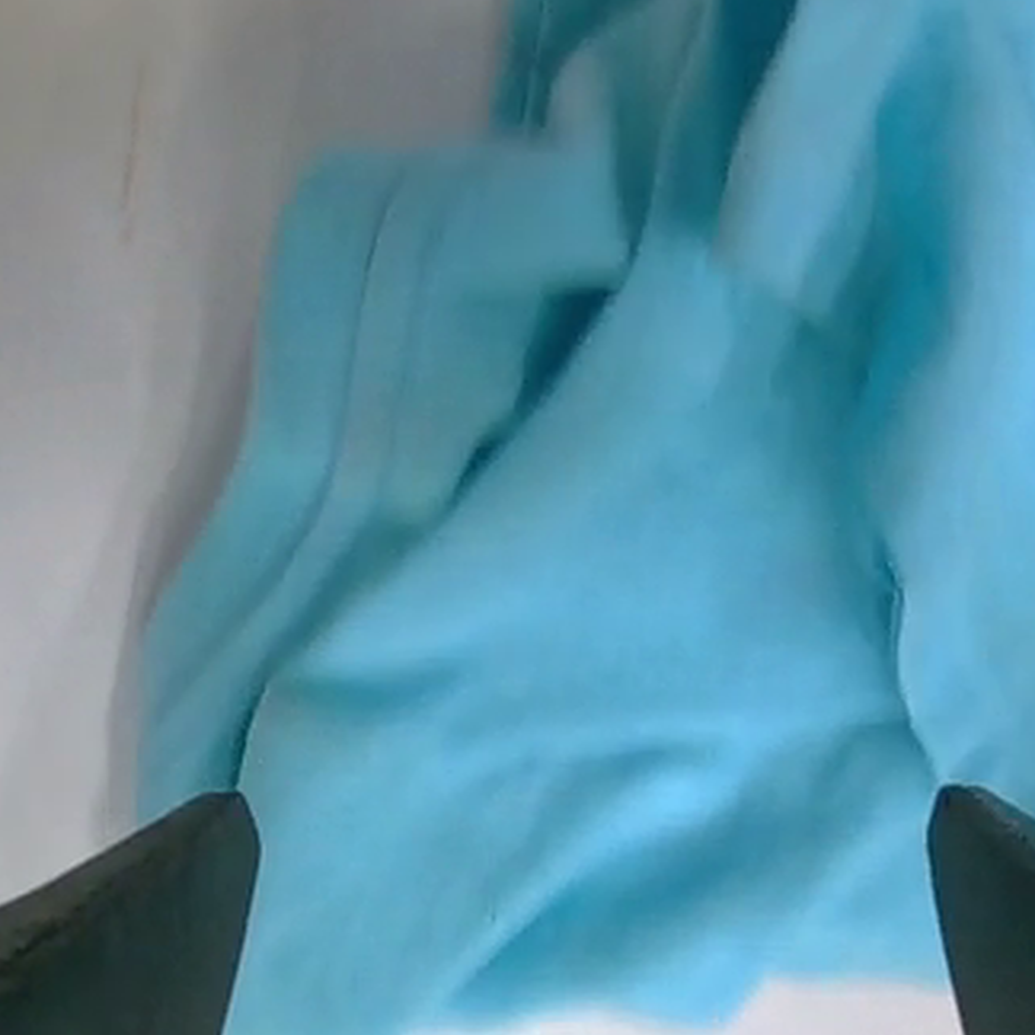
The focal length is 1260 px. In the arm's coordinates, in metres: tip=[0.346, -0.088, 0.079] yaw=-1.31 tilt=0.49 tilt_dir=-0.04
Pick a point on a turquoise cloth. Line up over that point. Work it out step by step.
Turquoise cloth: at (1014, 346)
Going straight down, the gripper lands at: (529, 635)
Gap right in the picture ≈ 0.077 m
Gap up in the picture ≈ 0.041 m
Picture right, in the arm's axes = (cos(yaw), sin(yaw)) = (cos(-1.31), sin(-1.31)) = (0.258, -0.966)
Picture up, in the arm's axes = (-sin(yaw), cos(yaw)) = (0.966, 0.258)
Move = gap right × picture right + gap up × picture up = 0.077 × (0.258, -0.966) + 0.041 × (0.966, 0.258) = (0.059, -0.064) m
Target = tip + move = (0.346, -0.088) + (0.059, -0.064) = (0.405, -0.152) m
Distance to move = √(0.059² + (-0.064)²) = 0.087 m
Lined up already (within 0.02 m)? 0.087 ≥ 0.02, so no
